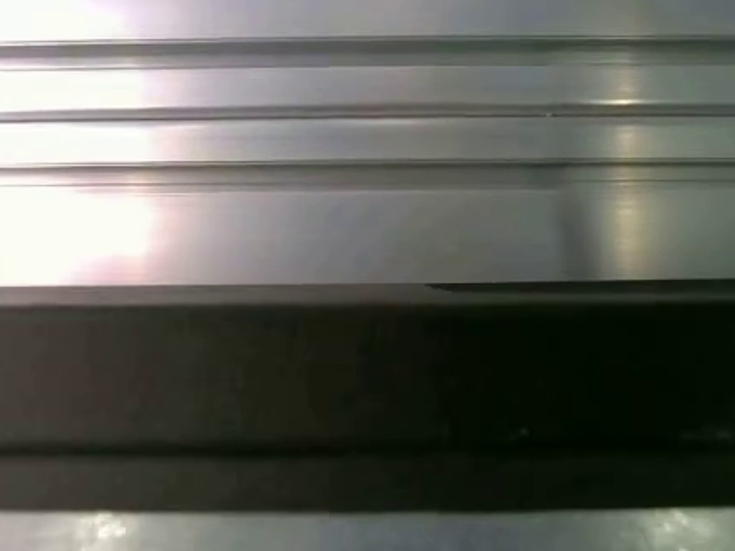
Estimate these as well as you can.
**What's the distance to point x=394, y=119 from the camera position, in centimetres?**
22.1 centimetres

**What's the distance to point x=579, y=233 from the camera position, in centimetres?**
22.1 centimetres

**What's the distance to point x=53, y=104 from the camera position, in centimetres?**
22.0 centimetres

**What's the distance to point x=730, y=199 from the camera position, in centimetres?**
21.9 centimetres

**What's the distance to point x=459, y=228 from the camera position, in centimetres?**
22.3 centimetres

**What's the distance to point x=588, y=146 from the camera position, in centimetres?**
21.9 centimetres

